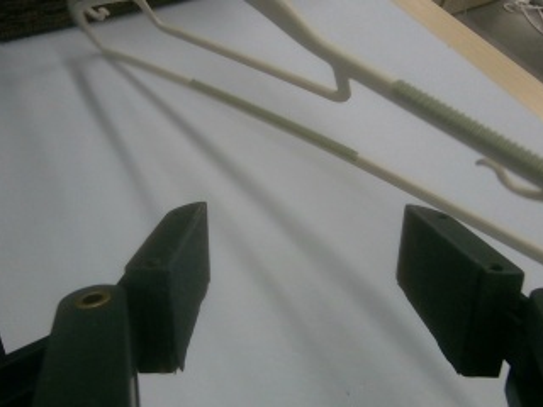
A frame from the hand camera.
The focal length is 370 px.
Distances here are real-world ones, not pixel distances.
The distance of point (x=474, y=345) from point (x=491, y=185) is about 0.30 meters.
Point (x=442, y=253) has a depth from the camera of 0.08 meters.
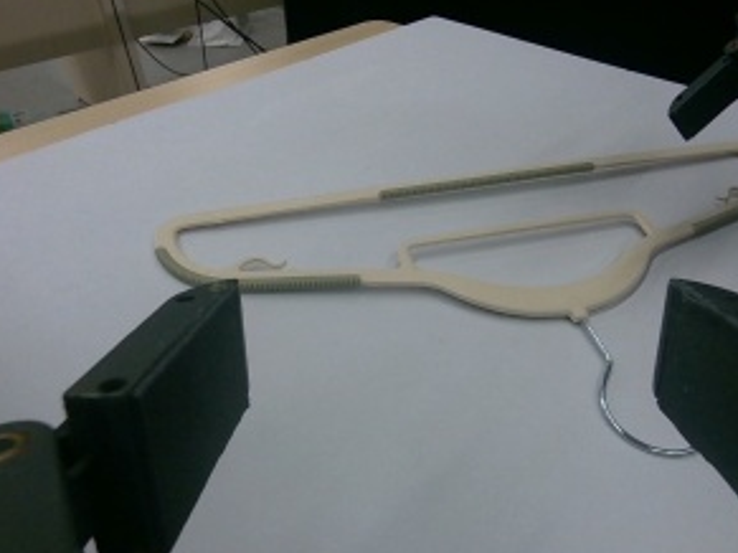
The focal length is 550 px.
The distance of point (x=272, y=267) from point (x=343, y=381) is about 0.09 meters.
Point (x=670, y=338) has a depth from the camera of 0.09 meters.
